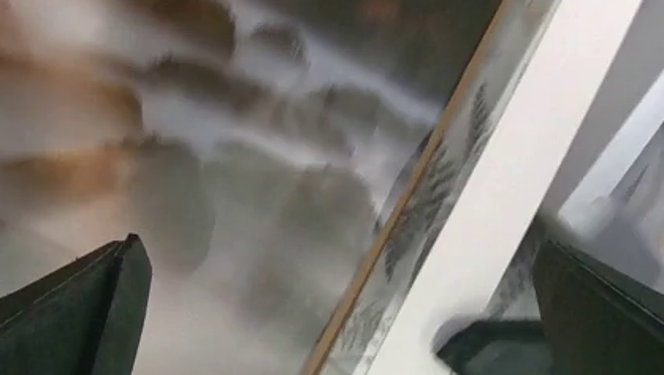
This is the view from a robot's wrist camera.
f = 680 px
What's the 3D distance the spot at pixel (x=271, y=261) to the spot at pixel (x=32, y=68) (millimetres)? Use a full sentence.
From the spot at pixel (x=271, y=261) to the spot at pixel (x=32, y=68) it is 86mm.
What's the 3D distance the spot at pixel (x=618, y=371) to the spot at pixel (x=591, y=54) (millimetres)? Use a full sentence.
From the spot at pixel (x=618, y=371) to the spot at pixel (x=591, y=54) it is 125mm.
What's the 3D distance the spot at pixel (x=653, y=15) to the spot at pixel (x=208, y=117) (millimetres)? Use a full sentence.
From the spot at pixel (x=653, y=15) to the spot at pixel (x=208, y=117) it is 164mm.
